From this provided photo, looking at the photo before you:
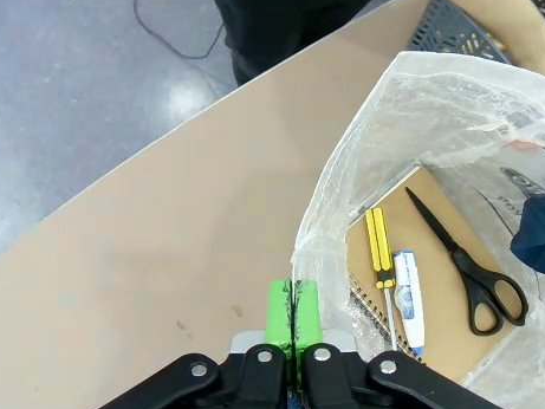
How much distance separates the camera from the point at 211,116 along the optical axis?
1.437 feet

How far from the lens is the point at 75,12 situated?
1.351m

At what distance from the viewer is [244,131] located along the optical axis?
43.7cm

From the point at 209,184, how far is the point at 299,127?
0.362 feet

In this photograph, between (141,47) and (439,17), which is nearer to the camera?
(439,17)

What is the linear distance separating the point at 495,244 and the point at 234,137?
0.294 m

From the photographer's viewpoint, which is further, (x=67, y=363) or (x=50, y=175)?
(x=50, y=175)

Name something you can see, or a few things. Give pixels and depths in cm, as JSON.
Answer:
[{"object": "white pen", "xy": [409, 300], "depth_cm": 39.1}, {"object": "brown notebook", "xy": [446, 296], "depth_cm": 41.5}]

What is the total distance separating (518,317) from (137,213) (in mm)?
416

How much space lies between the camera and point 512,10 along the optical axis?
0.301 metres

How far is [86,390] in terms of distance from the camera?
39.2cm

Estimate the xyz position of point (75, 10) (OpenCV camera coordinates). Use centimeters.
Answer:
(-73.7, -70.4, 135.2)

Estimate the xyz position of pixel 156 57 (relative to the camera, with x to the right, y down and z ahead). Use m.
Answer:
(-0.391, -0.486, 1.339)

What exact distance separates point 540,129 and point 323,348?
0.543 feet

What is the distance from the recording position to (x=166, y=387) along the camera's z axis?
91 mm

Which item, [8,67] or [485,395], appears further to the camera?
[8,67]

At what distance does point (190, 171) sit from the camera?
0.429 meters

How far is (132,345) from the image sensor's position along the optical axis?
0.401 meters
